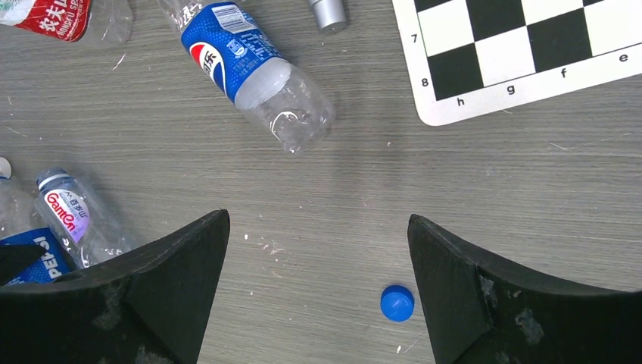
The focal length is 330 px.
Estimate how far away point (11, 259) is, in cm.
35.0
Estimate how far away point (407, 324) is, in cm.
30.5
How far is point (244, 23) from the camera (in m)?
0.280
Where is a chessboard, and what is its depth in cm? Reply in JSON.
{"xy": [530, 45], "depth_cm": 24.9}
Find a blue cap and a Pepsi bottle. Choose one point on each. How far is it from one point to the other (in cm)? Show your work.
Blue cap: at (398, 302), depth ≈ 29.2 cm
Pepsi bottle: at (241, 61), depth ≈ 26.0 cm
Gap across the image ≈ 24.3 cm
Depth gap = 29.2 - 26.0 = 3.2 cm
Total distance = sqrt(gap across the image^2 + depth gap^2) = sqrt(24.3^2 + 3.2^2) = 24.5 cm
